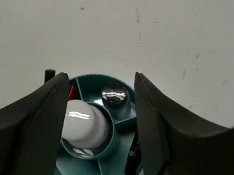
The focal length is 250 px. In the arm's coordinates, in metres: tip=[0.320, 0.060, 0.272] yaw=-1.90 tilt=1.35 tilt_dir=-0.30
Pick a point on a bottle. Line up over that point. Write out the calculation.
Bottle: at (83, 126)
Spot straight below the gripper: (121, 126)
Gap right in the picture ≈ -0.025 m
Gap up in the picture ≈ -0.016 m
Picture right, in the arm's axes = (cos(yaw), sin(yaw)) = (cos(-1.90), sin(-1.90)) = (-0.323, -0.946)
Picture up, in the arm's axes = (-sin(yaw), cos(yaw)) = (0.946, -0.323)
Move = gap right × picture right + gap up × picture up = -0.025 × (-0.323, -0.946) + (-0.016) × (0.946, -0.323) = (-0.007, 0.029) m
Goal = tip + move = (0.320, 0.060) + (-0.007, 0.029) = (0.313, 0.089) m
Distance to move = √((-0.007)² + 0.029²) = 0.030 m
Already lined up (within 0.02 m)? 0.030 ≥ 0.02, so no
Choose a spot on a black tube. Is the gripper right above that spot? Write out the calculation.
Black tube: at (132, 161)
Spot straight below the gripper: (121, 126)
Gap right in the picture ≈ 0.011 m
Gap up in the picture ≈ -0.039 m
Picture right, in the arm's axes = (cos(yaw), sin(yaw)) = (cos(-1.90), sin(-1.90)) = (-0.323, -0.946)
Picture up, in the arm's axes = (-sin(yaw), cos(yaw)) = (0.946, -0.323)
Move = gap right × picture right + gap up × picture up = 0.011 × (-0.323, -0.946) + (-0.039) × (0.946, -0.323) = (-0.040, 0.002) m
Goal = tip + move = (0.320, 0.060) + (-0.040, 0.002) = (0.280, 0.062) m
Distance to move = √((-0.040)² + 0.002²) = 0.040 m
Lined up (within 0.02 m)? 0.040 ≥ 0.02, so no
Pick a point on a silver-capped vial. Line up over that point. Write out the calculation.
Silver-capped vial: at (114, 97)
Spot straight below the gripper: (121, 126)
Gap right in the picture ≈ -0.005 m
Gap up in the picture ≈ 0.028 m
Picture right, in the arm's axes = (cos(yaw), sin(yaw)) = (cos(-1.90), sin(-1.90)) = (-0.323, -0.946)
Picture up, in the arm's axes = (-sin(yaw), cos(yaw)) = (0.946, -0.323)
Move = gap right × picture right + gap up × picture up = -0.005 × (-0.323, -0.946) + 0.028 × (0.946, -0.323) = (0.028, -0.004) m
Goal = tip + move = (0.320, 0.060) + (0.028, -0.004) = (0.348, 0.056) m
Distance to move = √(0.028² + (-0.004)²) = 0.028 m
Already lined up (within 0.02 m)? 0.028 ≥ 0.02, so no
